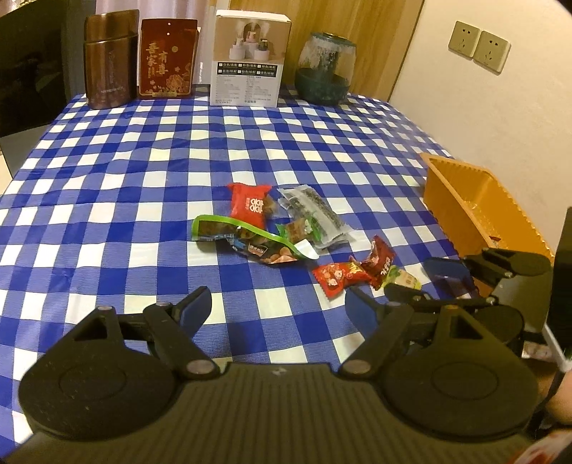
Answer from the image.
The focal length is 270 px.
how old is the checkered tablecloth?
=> Can't tell its age from the photo.
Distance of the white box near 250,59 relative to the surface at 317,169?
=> 9.9 in
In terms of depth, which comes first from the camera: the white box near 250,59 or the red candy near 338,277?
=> the red candy
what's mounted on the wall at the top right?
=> electrical outlets
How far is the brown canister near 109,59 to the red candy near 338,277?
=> 20.4 in
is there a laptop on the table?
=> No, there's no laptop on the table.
